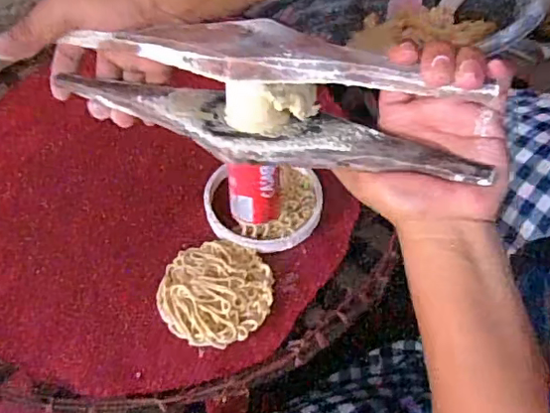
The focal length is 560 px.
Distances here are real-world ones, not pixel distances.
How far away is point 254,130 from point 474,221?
0.135 m

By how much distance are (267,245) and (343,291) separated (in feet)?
0.200

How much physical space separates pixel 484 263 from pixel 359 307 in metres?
0.097

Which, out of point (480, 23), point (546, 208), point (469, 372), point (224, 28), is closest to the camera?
point (469, 372)

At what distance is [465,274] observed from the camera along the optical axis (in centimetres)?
30.0

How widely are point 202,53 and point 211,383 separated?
0.633 ft

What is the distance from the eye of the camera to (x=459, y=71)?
29.2 centimetres

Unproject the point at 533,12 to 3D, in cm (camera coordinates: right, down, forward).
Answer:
(27.9, -20.9, 60.4)

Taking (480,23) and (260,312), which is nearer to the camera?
(260,312)

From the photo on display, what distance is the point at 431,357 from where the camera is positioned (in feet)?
0.980

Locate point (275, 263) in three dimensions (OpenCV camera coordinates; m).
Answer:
(0.000, 0.040, 0.393)

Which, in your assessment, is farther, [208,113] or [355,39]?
[355,39]

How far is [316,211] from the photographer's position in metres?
0.408

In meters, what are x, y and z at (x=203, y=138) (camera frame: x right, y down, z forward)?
(-0.043, -0.041, 0.335)

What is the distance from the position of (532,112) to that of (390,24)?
0.296 m

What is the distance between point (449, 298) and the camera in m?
0.300

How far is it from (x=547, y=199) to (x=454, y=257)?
205mm

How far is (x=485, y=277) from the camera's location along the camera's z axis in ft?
0.980

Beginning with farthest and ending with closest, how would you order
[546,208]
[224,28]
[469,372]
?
[546,208] → [224,28] → [469,372]

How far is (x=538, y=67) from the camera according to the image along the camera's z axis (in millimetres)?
818

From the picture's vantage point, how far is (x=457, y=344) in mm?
294

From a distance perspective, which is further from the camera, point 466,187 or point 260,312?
point 260,312

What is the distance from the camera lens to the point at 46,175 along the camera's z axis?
0.486 m
